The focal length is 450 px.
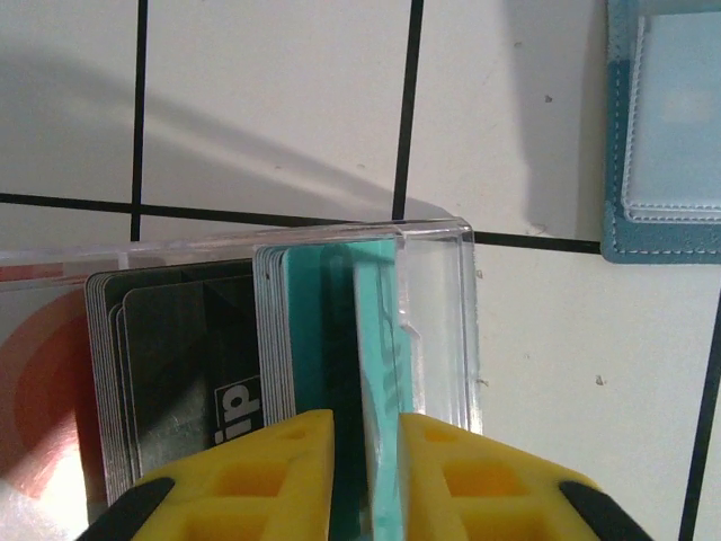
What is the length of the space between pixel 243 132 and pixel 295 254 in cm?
7.8

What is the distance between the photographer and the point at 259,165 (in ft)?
0.516

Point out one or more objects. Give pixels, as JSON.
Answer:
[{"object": "teal card", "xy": [377, 361]}, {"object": "clear plastic box", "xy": [439, 316]}]

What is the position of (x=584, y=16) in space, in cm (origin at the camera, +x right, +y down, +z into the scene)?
(6.8, -7.7, 13.2)

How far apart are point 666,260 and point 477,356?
62 mm

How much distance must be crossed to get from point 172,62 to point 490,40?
0.365ft

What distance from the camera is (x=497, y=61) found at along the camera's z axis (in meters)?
0.138

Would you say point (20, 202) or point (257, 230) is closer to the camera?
point (257, 230)

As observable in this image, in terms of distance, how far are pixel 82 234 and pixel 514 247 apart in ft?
0.530

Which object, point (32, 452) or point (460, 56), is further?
point (460, 56)

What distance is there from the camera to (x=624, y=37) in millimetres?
127

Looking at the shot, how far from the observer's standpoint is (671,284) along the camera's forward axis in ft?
0.439

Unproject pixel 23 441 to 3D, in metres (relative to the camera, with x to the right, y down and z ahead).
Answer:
(-0.073, 0.037, 0.096)

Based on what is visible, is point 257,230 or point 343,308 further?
point 257,230

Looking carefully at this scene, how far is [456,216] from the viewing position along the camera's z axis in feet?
0.473

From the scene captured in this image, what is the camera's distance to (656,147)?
0.125 metres

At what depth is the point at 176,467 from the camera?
2.70 inches

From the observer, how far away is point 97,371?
100 millimetres
